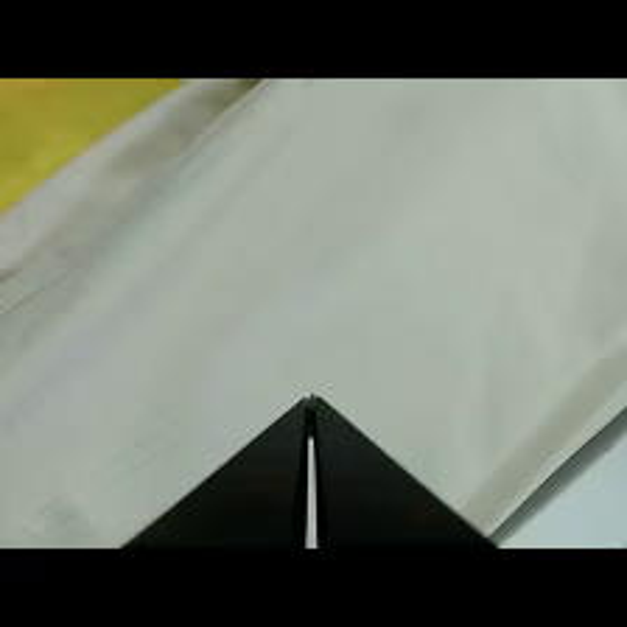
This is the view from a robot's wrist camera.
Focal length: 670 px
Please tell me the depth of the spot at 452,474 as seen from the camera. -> about 14.2 inches
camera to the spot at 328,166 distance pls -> about 12.5 inches
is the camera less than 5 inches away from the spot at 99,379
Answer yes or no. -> no
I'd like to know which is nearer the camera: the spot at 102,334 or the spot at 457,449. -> the spot at 102,334
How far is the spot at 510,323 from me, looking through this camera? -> about 14.5 inches
